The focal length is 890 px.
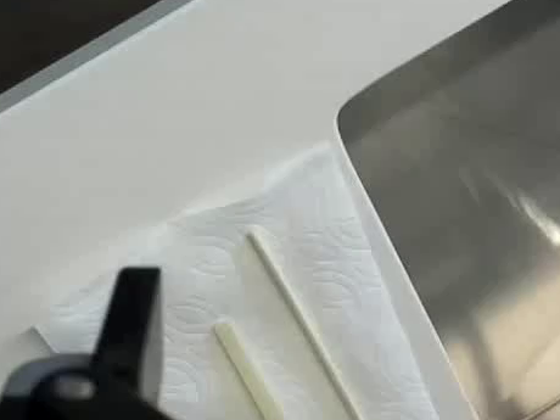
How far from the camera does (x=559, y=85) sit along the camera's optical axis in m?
0.710

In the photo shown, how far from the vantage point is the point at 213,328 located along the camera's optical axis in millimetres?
492

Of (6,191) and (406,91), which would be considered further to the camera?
(406,91)

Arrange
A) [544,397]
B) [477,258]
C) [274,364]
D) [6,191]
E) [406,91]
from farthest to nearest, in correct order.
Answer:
[544,397], [477,258], [406,91], [274,364], [6,191]

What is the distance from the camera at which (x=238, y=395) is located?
0.511 meters

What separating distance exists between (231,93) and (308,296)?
12.6 centimetres

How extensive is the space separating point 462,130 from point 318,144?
250mm

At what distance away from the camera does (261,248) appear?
0.483 meters

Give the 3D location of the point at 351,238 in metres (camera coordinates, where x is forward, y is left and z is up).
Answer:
(0.498, -0.039, -0.016)

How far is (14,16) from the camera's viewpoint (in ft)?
3.907

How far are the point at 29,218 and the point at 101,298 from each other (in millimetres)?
56

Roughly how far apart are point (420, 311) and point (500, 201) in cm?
23.2

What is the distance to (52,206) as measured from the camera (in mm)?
444

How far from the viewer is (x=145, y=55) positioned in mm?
434

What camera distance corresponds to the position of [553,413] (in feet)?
2.704

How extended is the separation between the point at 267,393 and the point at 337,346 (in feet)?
0.162

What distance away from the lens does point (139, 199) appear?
456 millimetres

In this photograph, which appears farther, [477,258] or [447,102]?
[477,258]

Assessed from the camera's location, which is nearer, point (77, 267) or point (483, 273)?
point (77, 267)

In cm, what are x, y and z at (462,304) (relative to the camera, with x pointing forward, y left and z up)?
(75.5, -15.1, -8.0)

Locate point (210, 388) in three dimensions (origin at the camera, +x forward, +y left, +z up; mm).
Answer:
(505, 40, -102)

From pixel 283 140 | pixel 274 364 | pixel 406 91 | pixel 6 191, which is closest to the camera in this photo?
pixel 6 191

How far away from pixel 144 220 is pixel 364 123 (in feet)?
0.832
